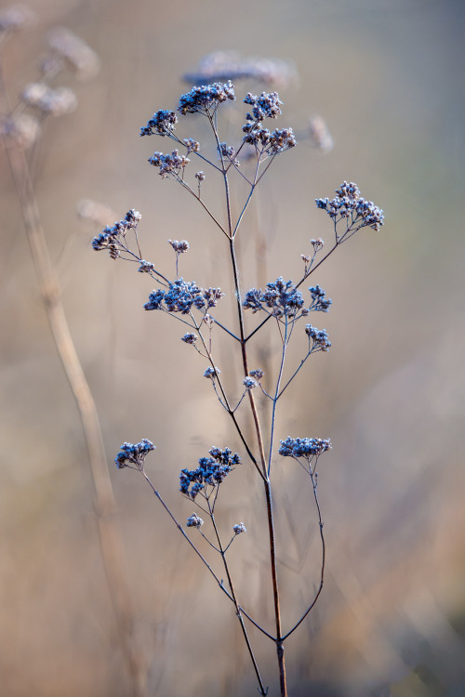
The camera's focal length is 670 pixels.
In real life, the blue-tinted flower cluster at (285, 299) is about thirty-five millimetres long.
